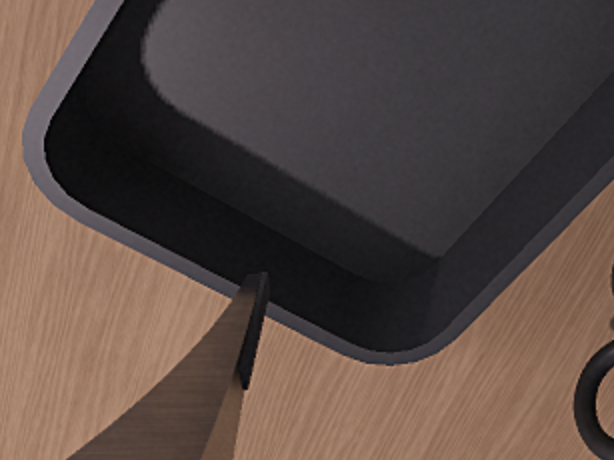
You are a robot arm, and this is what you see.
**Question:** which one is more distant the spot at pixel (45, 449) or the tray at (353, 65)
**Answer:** The spot at pixel (45, 449) is further away.

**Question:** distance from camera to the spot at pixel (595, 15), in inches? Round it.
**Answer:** 11 inches.

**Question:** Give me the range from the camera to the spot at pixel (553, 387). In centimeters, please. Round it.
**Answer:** Its depth is about 41 centimeters.

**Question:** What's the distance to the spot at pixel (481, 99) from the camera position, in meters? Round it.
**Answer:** About 0.32 meters.

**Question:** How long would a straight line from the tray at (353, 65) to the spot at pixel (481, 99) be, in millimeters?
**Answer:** Just about 53 millimeters.

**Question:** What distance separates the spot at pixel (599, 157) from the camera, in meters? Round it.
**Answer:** Roughly 0.28 meters from the viewpoint.

